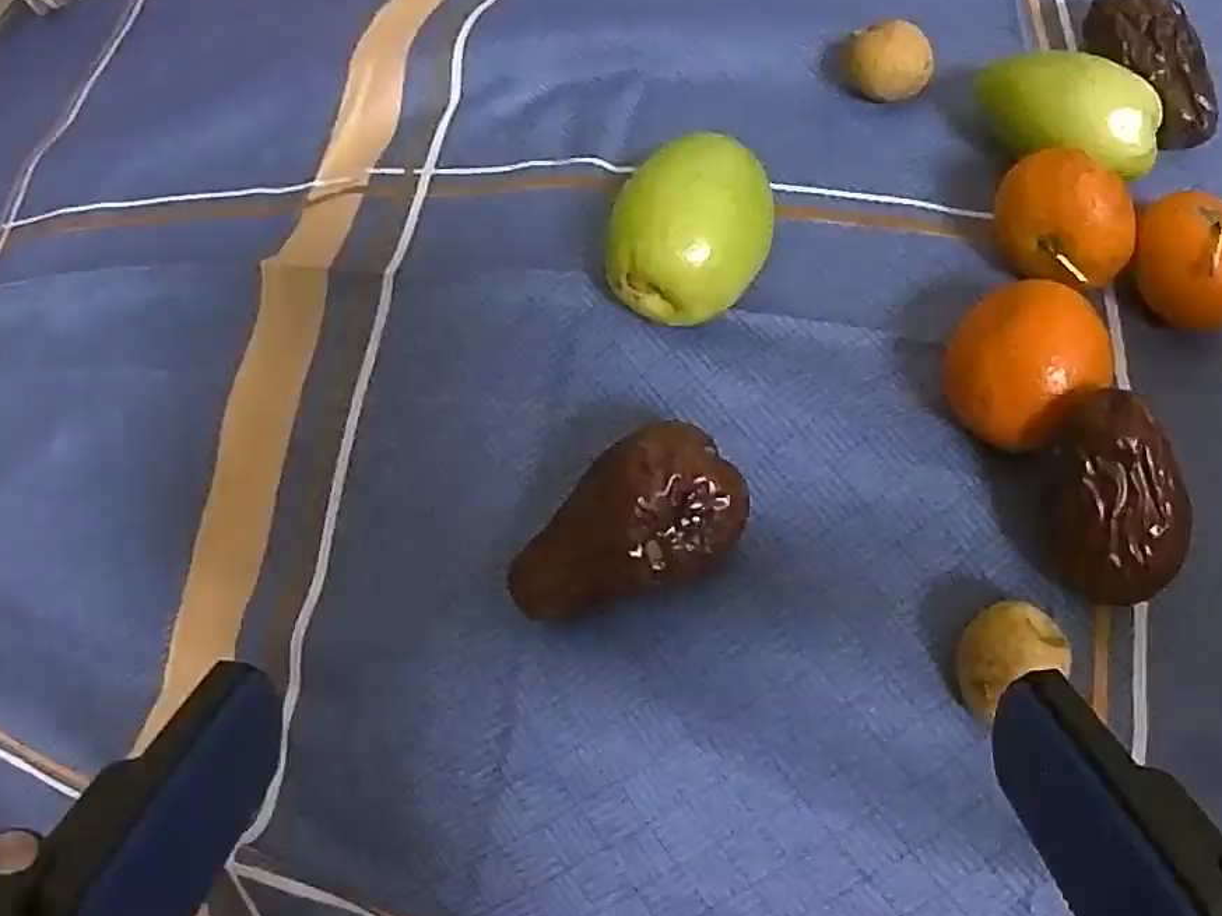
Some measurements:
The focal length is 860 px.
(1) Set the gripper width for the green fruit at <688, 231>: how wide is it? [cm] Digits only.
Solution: 3.7
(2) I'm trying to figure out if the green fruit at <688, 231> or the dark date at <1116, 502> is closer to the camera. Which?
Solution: dark date
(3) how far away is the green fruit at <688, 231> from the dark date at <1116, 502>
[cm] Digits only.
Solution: 11.0
